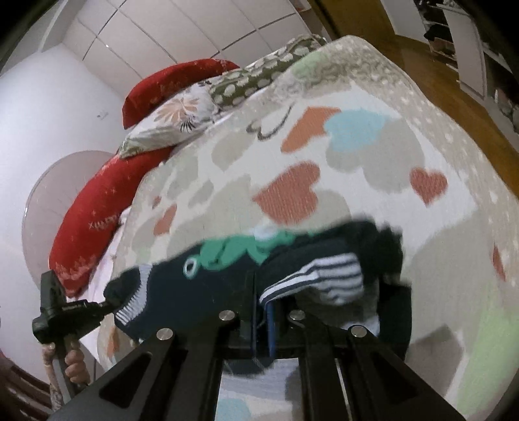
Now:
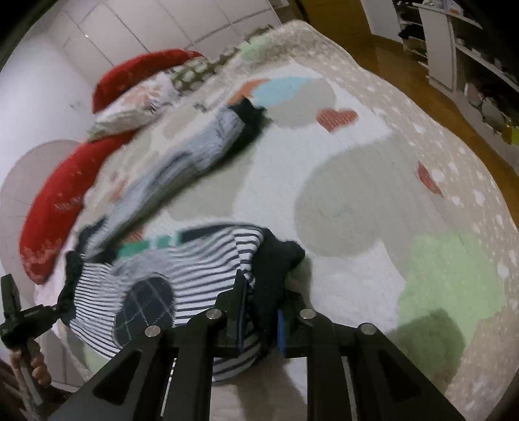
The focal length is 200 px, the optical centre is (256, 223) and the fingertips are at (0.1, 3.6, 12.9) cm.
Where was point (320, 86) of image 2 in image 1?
[403, 131]
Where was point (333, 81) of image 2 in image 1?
[412, 123]
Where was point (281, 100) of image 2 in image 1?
[363, 143]
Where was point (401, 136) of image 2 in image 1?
[482, 211]
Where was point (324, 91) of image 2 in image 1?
[410, 140]
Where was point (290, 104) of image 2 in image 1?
[376, 151]
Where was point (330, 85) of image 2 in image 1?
[413, 131]
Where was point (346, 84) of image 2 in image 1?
[425, 129]
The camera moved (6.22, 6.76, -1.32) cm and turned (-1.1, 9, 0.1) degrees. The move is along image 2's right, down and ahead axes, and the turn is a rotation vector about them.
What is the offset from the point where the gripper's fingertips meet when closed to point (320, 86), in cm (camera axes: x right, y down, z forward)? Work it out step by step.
In image 1: (403, 131)
Lens distortion: too large to triangulate
Depth by eye ≈ 21.2 cm
Right of the camera ≈ 8.6 cm
Down from the camera ≈ -18.4 cm
Offset = (right, down, depth) - fingertips = (8.6, -18.4, 21.2) - (0.1, 3.6, 12.9) = (8.5, -22.0, 8.3) cm
Between the fingers? no
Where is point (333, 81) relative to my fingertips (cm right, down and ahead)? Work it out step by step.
In image 1: (412, 123)
Lens distortion: too large to triangulate
Depth by eye ≈ 21.0 cm
Right of the camera ≈ 10.8 cm
Down from the camera ≈ -19.7 cm
Offset = (right, down, depth) - fingertips = (10.8, -19.7, 21.0) - (0.1, 3.6, 12.9) = (10.7, -23.3, 8.1) cm
Between the fingers? no
